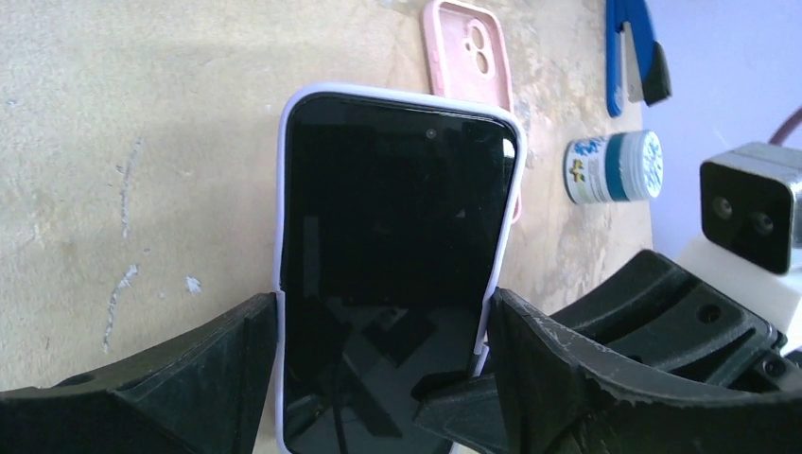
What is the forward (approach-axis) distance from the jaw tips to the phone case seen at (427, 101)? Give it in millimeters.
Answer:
22
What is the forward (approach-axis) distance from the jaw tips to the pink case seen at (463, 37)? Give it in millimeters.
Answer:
201
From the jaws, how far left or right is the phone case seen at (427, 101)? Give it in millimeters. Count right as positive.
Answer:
13
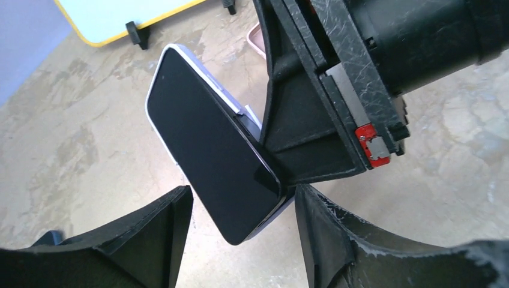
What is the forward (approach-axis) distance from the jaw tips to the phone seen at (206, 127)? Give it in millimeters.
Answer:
45
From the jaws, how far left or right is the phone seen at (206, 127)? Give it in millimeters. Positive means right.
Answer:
-27
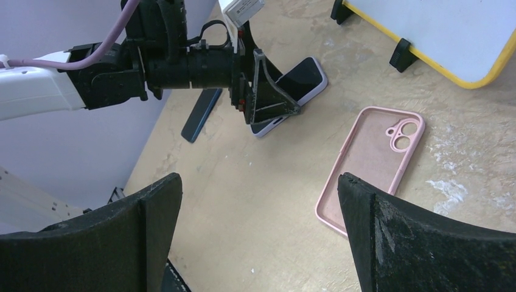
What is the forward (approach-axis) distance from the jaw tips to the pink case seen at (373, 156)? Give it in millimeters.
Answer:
103
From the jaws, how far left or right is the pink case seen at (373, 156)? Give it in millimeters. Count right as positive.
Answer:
129
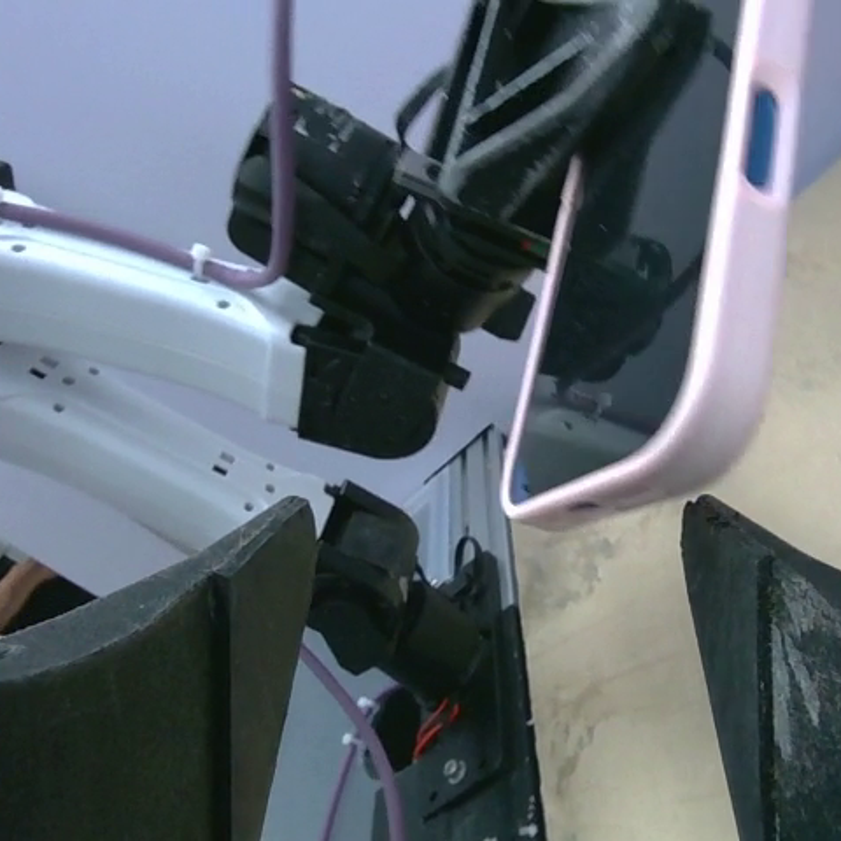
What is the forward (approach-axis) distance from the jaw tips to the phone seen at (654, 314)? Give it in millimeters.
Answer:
9
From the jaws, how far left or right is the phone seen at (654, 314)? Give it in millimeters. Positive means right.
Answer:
25
